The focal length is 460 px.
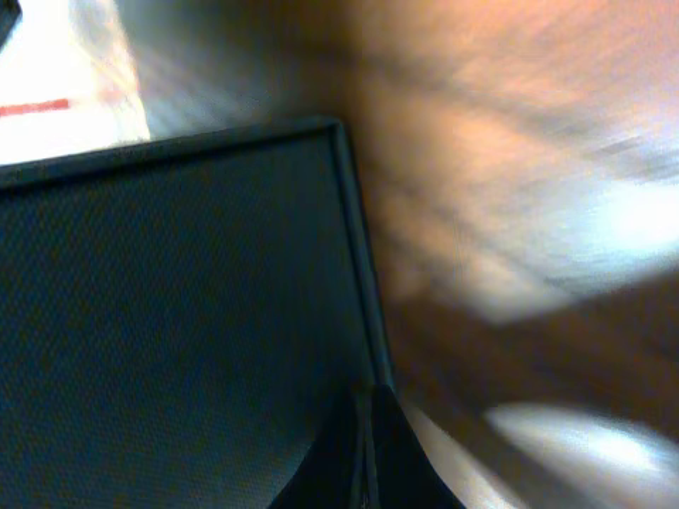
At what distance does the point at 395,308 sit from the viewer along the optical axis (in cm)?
8.6

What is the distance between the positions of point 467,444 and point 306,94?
0.07 meters

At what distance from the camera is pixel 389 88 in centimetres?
6.9

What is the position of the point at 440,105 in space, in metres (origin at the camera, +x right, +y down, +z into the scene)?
(0.014, -0.020, 0.061)

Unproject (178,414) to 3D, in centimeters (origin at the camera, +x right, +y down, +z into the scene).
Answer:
(-2.4, 2.5, 7.1)

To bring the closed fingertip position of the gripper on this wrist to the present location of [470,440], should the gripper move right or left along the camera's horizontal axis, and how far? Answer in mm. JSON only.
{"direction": "right", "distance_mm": 20}

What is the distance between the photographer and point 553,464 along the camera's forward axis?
6.4 cm

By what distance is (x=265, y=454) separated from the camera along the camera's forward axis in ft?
0.26

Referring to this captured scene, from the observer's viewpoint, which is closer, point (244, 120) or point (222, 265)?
point (222, 265)

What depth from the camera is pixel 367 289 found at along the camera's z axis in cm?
8.7

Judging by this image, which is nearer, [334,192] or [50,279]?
[50,279]

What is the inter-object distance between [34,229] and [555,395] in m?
0.07

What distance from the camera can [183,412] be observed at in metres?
0.07

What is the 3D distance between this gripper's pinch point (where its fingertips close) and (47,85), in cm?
87.7

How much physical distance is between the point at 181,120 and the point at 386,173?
0.13 meters

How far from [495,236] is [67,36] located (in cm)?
49.1

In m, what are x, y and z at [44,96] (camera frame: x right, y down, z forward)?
(-0.484, -0.259, 0.766)

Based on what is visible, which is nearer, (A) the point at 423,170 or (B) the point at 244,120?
(A) the point at 423,170

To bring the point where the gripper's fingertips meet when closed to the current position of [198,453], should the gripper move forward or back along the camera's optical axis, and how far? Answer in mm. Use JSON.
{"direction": "back", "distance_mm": 21}

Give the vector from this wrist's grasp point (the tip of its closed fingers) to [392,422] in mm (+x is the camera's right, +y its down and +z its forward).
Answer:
(5, -6, -17)

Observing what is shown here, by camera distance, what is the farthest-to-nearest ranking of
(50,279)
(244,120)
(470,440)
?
(244,120), (470,440), (50,279)

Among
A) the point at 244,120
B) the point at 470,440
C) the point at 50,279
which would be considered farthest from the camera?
the point at 244,120

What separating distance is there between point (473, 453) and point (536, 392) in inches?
0.97

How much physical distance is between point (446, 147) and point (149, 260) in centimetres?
4.4

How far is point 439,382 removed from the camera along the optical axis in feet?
0.27

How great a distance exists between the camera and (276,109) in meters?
0.10

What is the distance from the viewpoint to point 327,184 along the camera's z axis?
8.0cm
